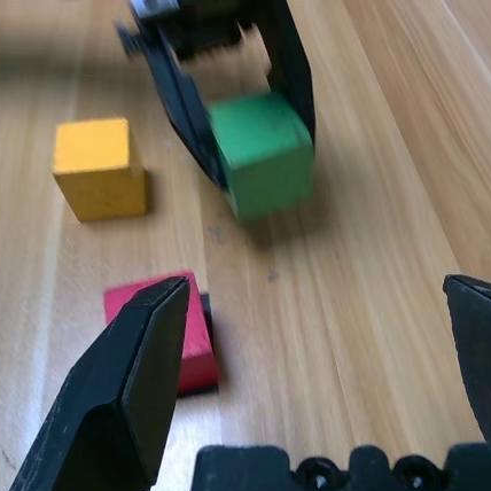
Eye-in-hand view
Does a push to the right in the image carry the yellow block near x=99, y=174 away from or toward the red block near x=199, y=372?
Toward.
If the gripper ignored the item closer to the image's bottom edge, which of the green block near x=265, y=142 or the red block near x=199, y=372 would it pick?
The green block.
If the yellow block near x=99, y=174 were slid straight toward the red block near x=199, y=372, would it move right or left across the image?
Right.
